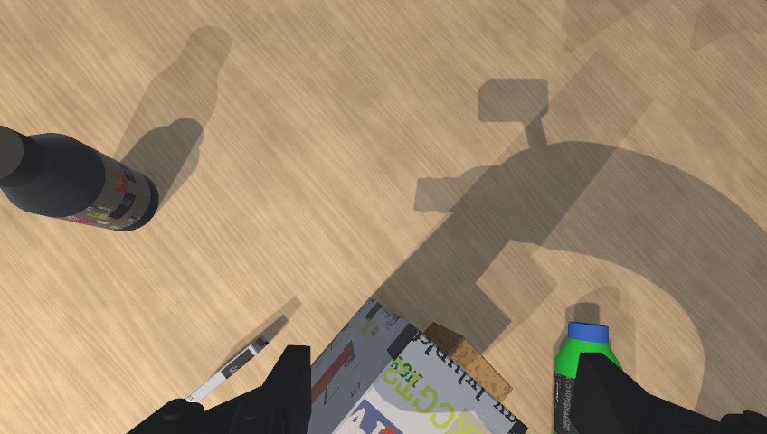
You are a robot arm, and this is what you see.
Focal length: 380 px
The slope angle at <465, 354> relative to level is 0°.
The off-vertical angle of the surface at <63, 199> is 27°.
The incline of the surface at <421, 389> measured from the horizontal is 0°.
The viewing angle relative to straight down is 11°.
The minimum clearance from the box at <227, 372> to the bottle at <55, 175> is 133 mm.
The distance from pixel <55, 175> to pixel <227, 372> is 161 mm.
